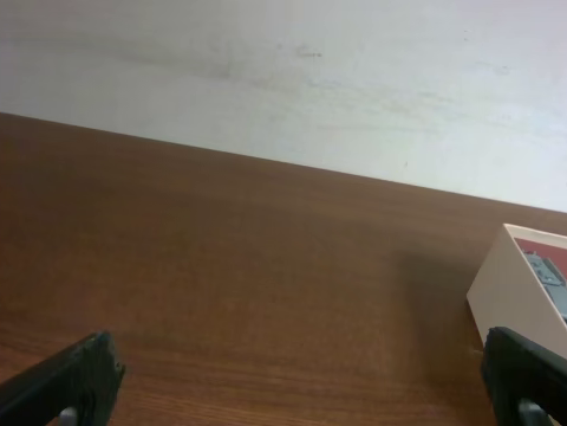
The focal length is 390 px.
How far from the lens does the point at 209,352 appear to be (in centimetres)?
29.5

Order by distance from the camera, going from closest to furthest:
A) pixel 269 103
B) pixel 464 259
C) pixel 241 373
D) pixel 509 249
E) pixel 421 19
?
1. pixel 241 373
2. pixel 509 249
3. pixel 464 259
4. pixel 421 19
5. pixel 269 103

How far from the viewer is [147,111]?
0.613 m

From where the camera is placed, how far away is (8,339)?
0.284 meters

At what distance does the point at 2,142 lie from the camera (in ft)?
1.795

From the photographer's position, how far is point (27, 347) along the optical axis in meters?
0.280

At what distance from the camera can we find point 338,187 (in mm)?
576

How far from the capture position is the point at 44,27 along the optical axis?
567 millimetres

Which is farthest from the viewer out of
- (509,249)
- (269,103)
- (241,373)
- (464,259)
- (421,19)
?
(269,103)

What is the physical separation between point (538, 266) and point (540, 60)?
34.9 centimetres

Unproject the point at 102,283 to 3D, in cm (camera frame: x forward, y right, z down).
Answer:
(34.4, -15.8, 6.2)

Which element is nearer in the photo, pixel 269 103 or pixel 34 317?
pixel 34 317

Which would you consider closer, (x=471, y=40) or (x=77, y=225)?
(x=77, y=225)

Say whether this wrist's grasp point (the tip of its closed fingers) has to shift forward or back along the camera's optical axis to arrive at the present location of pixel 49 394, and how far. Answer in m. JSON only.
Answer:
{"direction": "back", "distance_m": 0.023}

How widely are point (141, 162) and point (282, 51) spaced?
256mm

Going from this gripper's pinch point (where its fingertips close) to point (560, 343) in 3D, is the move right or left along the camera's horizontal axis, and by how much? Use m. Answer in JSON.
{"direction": "right", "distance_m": 0.175}

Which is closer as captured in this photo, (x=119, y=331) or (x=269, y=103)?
(x=119, y=331)

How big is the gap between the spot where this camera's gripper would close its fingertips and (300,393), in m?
0.203

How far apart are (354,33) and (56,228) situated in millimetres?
441

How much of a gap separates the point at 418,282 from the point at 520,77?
1.159ft

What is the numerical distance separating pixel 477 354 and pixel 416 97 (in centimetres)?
37.6

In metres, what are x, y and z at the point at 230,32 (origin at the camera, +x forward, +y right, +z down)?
(0.543, -0.073, -0.253)

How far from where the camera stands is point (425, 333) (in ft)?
1.116

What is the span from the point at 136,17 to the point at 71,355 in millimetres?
579

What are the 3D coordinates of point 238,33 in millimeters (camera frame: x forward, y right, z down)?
(543, -63, -252)

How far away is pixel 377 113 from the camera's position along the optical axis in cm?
57.5

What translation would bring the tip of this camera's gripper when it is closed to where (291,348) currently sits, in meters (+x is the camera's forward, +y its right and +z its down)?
(0.213, 0.002, 0.075)
